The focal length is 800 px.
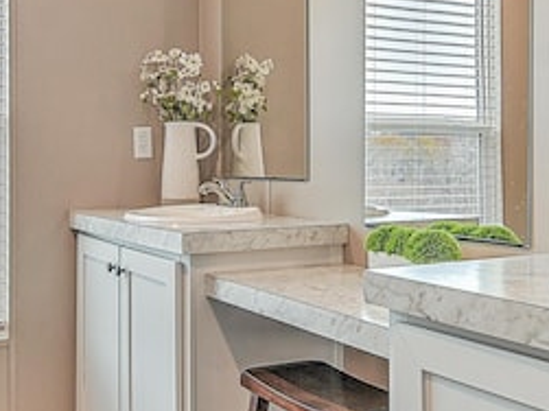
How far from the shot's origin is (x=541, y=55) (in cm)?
175

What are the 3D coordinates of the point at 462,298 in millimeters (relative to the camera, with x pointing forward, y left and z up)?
(1187, -274, -135)

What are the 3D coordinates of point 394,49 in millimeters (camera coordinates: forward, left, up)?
(2164, -327, 428)

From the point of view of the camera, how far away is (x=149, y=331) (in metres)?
2.27

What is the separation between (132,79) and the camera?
2970 millimetres

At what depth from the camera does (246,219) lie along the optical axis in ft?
8.15

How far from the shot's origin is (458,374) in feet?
4.08

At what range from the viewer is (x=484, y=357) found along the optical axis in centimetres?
120

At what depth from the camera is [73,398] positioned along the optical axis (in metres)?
2.91

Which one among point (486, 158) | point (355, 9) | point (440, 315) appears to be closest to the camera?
point (440, 315)

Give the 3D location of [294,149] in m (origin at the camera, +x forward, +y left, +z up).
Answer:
(2.61, -0.06, 0.18)

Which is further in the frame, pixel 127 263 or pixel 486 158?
pixel 127 263

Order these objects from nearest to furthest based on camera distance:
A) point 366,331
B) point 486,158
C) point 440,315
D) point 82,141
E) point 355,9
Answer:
point 440,315 → point 366,331 → point 486,158 → point 355,9 → point 82,141

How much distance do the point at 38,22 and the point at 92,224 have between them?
0.75 m

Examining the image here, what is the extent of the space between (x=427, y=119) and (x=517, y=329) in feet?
3.42

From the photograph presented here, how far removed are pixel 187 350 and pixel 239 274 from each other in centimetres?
24

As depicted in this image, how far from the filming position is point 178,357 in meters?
2.12

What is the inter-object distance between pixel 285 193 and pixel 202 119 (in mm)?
547

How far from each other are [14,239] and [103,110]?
57cm

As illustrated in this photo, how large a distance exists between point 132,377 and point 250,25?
1263 mm

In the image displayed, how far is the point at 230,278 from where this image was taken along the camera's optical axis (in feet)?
6.77

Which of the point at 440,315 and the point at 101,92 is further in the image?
the point at 101,92
